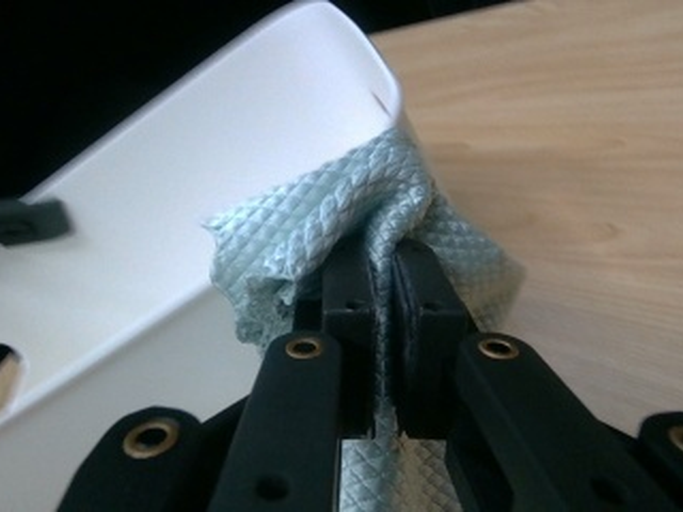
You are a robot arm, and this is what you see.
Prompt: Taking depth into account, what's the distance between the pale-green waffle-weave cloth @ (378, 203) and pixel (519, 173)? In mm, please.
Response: Somewhere around 213 millimetres.

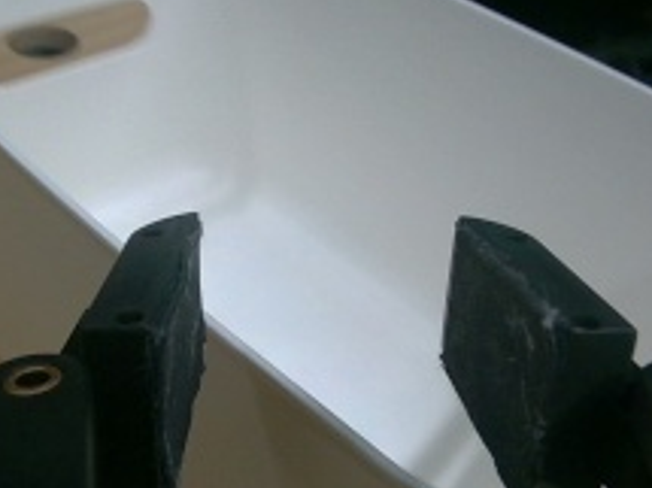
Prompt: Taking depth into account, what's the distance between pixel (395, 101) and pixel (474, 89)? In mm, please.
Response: Somewhere around 38 millimetres.

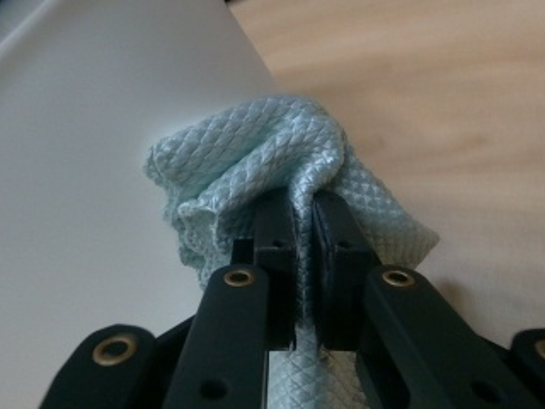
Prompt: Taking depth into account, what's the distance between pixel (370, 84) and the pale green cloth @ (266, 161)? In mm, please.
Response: Somewhere around 167 millimetres.

